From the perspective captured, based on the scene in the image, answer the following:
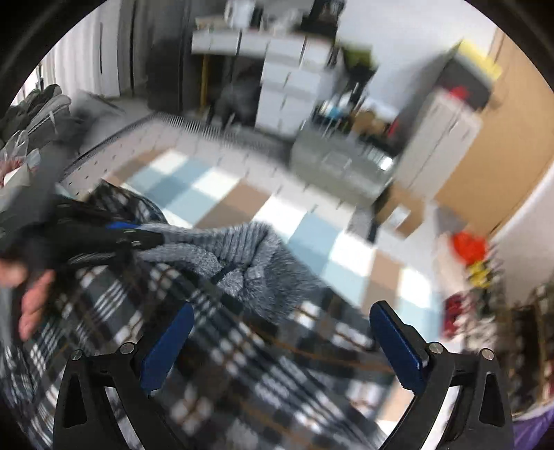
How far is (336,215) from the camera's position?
3.156 feet

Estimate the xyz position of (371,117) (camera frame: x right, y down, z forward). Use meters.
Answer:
(0.394, -0.551, 0.786)

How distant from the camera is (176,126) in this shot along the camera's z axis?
46.56 inches

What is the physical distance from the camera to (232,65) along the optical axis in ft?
3.87

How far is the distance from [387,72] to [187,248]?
1.43 m

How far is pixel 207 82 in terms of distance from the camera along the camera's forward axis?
1.19 meters

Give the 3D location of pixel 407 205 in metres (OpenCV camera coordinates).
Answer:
(0.587, -0.161, 0.879)

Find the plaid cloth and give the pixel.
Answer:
(242, 374)

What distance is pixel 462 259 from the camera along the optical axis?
962 mm

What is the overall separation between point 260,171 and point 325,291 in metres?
0.91

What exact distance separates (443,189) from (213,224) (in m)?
1.62

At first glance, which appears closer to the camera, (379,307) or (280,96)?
(379,307)

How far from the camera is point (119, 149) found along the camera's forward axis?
0.97 meters

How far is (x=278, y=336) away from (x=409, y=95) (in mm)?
1443

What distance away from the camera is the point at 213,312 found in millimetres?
199

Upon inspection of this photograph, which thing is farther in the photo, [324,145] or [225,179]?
[324,145]

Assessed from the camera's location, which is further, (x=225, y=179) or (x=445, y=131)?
(x=445, y=131)

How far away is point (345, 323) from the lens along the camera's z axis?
0.23m
